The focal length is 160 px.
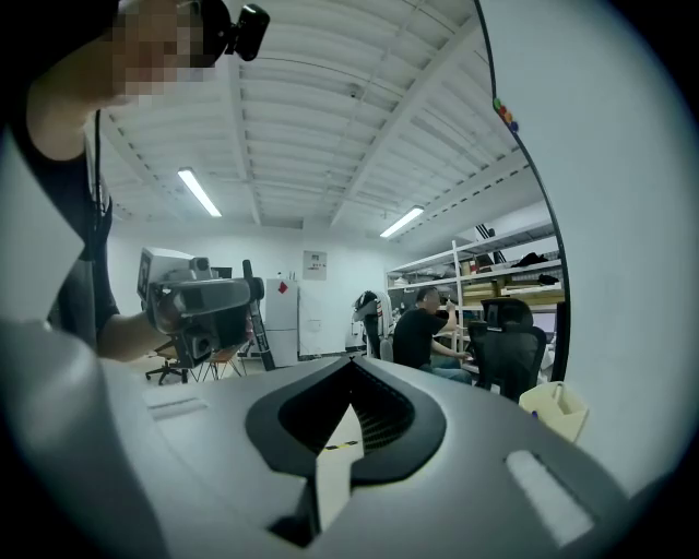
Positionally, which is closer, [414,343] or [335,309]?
[414,343]

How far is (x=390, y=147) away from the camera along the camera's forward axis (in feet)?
5.228

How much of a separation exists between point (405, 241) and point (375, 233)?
0.812m

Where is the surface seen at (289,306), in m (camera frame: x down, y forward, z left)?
(0.459, 2.604, 0.982)

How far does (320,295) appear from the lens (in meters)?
3.120

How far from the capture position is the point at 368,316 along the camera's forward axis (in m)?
1.423

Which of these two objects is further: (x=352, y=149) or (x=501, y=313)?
(x=352, y=149)

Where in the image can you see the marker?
(253, 311)

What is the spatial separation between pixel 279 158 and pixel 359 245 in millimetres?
2333

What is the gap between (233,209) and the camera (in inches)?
106.39

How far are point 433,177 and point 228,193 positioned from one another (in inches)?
126.31

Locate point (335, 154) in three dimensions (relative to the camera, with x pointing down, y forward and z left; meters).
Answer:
(-1.481, 1.721, 0.172)

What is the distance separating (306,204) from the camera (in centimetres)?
282.8

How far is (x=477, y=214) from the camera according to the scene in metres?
2.260

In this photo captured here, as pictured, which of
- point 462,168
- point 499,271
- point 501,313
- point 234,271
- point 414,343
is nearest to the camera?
point 501,313

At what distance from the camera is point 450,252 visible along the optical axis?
7.135ft

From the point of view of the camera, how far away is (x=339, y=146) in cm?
161.1

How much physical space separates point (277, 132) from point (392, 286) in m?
3.388
